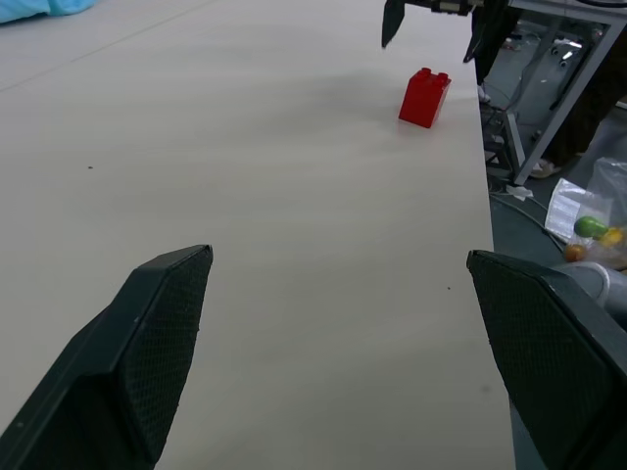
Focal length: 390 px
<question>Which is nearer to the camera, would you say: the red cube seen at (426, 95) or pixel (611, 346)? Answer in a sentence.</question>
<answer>Pixel (611, 346) is nearer the lens.</answer>
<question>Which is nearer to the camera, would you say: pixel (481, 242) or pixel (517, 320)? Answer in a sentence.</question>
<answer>Pixel (517, 320) is nearer the lens.</answer>
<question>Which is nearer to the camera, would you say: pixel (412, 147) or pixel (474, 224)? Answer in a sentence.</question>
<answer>Pixel (474, 224) is nearer the lens.</answer>
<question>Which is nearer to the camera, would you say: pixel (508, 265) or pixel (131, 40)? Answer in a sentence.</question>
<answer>Pixel (508, 265) is nearer the lens.</answer>
